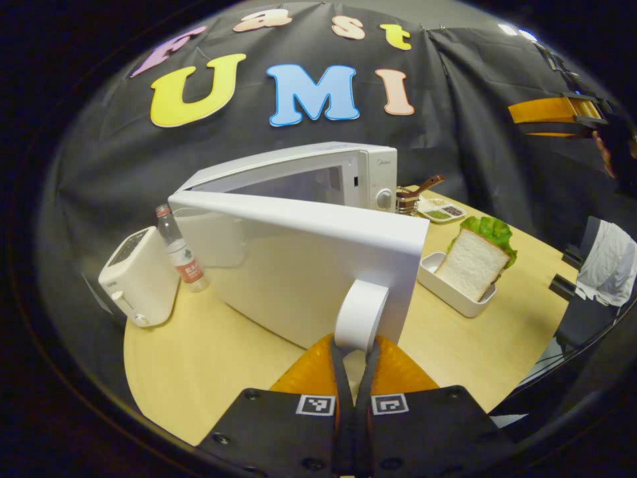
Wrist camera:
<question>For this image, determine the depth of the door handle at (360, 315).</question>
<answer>Roughly 4 inches</answer>
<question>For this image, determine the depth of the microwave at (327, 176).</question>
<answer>Roughly 19 inches</answer>
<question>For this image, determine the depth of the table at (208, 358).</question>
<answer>Roughly 12 inches</answer>
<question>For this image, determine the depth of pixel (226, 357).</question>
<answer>Roughly 12 inches</answer>
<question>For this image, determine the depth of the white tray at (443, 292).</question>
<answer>Roughly 13 inches</answer>
